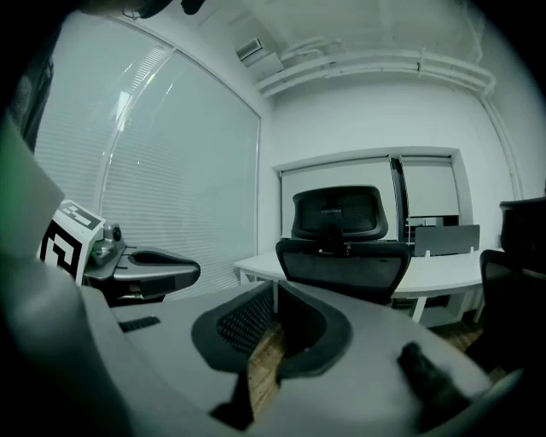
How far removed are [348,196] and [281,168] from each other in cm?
147.0

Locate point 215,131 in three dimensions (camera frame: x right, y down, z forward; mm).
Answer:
(-482, -716, 893)

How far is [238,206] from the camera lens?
1122mm

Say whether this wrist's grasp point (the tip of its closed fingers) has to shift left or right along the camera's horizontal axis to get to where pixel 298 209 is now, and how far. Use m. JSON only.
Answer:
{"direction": "right", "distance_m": 0.101}

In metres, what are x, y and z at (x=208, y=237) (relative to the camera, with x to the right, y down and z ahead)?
(-0.467, 0.138, 0.860)

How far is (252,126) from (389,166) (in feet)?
5.32

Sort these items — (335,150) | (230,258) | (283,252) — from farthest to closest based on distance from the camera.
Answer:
(335,150)
(230,258)
(283,252)

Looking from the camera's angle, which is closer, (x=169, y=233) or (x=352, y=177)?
(x=169, y=233)

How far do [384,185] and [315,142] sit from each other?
939 mm

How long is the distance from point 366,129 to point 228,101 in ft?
4.92

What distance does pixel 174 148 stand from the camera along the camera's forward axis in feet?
2.09

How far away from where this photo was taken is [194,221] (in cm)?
77.0

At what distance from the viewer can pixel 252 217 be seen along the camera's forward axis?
1.28 m

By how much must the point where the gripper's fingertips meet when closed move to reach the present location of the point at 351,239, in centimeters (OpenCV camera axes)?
(26.6, 1.6, 28.0)

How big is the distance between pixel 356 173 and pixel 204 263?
1717 mm

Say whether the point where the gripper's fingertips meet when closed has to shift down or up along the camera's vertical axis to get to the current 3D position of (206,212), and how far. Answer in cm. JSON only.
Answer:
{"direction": "up", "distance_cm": 9.9}

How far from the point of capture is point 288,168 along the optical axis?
5.473 feet

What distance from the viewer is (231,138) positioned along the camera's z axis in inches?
41.08

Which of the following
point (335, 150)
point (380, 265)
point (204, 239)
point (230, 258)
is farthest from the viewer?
point (335, 150)

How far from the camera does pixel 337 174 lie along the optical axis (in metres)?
1.39

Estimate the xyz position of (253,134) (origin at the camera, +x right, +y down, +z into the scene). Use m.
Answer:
(-0.230, -0.966, 1.318)

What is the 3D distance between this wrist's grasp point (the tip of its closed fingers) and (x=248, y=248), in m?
1.16

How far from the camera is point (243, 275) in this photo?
98.4cm

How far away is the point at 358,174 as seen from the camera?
1.27 m

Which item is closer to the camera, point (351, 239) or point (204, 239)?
point (351, 239)

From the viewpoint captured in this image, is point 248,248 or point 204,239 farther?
point 248,248

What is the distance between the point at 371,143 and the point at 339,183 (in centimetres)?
57.4
